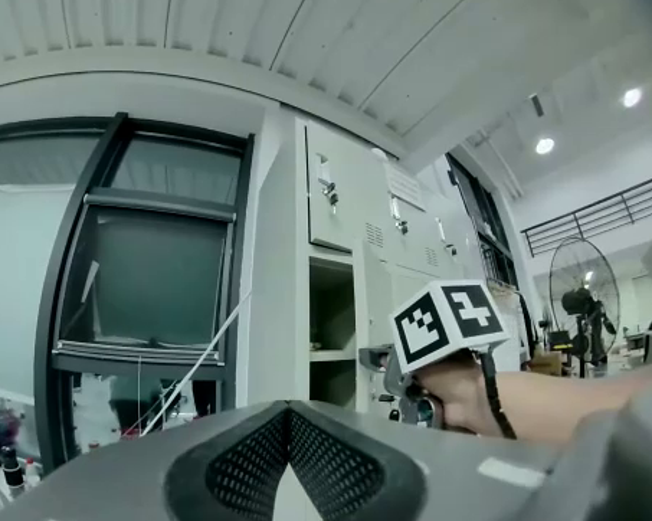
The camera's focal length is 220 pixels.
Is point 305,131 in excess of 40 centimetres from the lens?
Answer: yes
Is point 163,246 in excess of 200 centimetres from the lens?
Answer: no
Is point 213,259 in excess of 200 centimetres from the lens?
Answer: no
